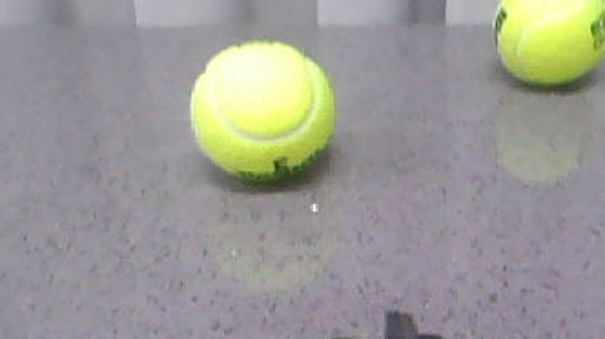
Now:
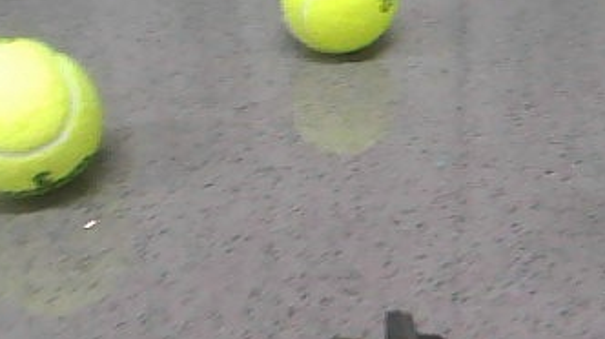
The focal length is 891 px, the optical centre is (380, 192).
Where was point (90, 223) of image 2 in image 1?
[314, 207]
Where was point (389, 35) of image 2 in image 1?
[595, 73]
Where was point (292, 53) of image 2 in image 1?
[500, 83]
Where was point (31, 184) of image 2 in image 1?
[271, 168]
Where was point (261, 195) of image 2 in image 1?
[467, 199]
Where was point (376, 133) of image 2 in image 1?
[578, 156]
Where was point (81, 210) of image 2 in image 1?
[307, 195]
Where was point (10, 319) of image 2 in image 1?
[246, 275]
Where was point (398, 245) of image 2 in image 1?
[596, 252]
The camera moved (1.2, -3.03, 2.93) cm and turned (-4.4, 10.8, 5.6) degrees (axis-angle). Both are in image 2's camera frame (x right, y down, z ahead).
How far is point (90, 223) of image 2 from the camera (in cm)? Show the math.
In image 1: (314, 207)
Lens distortion: small
Without the rotation = (314, 207) rotated by (4.4, -10.8, -5.6) degrees = (139, 153)
Disparity in y = 153 - 223 = -70 px
Pixels from centre = 153 - 192 = -39 px
Depth = (focal length * move down - pixels from centre * move ahead) / disparity = (891 * (-3.03) - (-39) * 2.93) / (-70) = (-2699.73 - (-114.27)) / (-70) = -2585.46 / (-70) = 36.9 cm
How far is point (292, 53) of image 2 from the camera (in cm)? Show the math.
In image 1: (500, 83)
Lens distortion: small
Without the rotation = (500, 83) rotated by (4.4, -10.8, -5.6) degrees = (317, 11)
Disparity in y = 11 - 53 = -42 px
Pixels from centre = 11 - 192 = -181 px
Depth = (focal length * move down - pixels from centre * move ahead) / disparity = (891 * (-3.03) - (-181) * 2.93) / (-42) = (-2699.73 - (-530.33)) / (-42) = -2169.4 / (-42) = 51.7 cm
